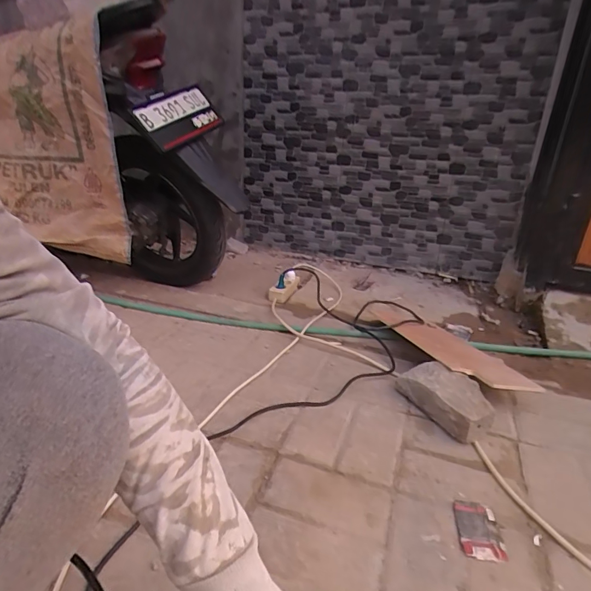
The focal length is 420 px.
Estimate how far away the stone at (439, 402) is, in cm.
89.1
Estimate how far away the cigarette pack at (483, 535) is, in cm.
65.8
